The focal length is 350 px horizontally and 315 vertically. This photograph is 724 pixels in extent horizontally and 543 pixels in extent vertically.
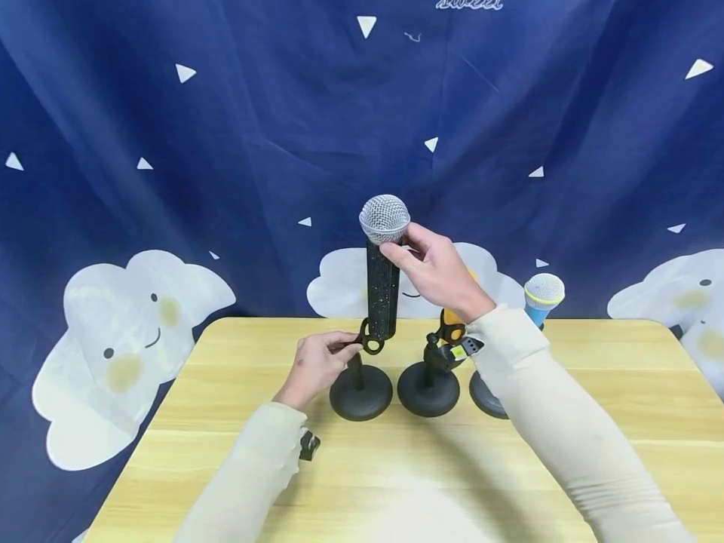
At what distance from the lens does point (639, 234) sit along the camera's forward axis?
557 mm

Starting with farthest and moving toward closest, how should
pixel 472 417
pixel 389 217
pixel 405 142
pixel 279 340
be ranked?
pixel 279 340, pixel 472 417, pixel 405 142, pixel 389 217

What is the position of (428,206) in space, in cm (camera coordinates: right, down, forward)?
(10.9, -11.7, 56.9)

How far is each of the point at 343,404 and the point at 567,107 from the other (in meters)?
0.612

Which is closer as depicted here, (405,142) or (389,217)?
(389,217)

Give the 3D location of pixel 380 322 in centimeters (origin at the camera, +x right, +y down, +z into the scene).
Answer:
(2.5, 7.5, 47.0)

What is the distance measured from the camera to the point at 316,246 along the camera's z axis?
2.240 ft

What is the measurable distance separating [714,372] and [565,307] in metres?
0.275

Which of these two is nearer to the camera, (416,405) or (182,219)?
(416,405)

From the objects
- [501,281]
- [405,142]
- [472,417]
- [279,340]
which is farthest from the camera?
[279,340]

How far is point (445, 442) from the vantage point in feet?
1.847

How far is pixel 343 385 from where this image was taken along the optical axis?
64.1cm

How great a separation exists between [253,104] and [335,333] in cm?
36.6

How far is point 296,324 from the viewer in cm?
80.2

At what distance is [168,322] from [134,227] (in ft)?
0.685

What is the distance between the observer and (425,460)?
546 mm

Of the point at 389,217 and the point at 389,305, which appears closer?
the point at 389,217

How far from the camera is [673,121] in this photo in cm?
42.9

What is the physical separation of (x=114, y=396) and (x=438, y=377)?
0.530 m

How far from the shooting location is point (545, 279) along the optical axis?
450mm

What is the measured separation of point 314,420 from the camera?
2.039 feet

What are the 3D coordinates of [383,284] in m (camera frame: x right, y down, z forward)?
(0.026, 0.018, 0.417)

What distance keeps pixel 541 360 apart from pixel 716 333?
1.766 feet
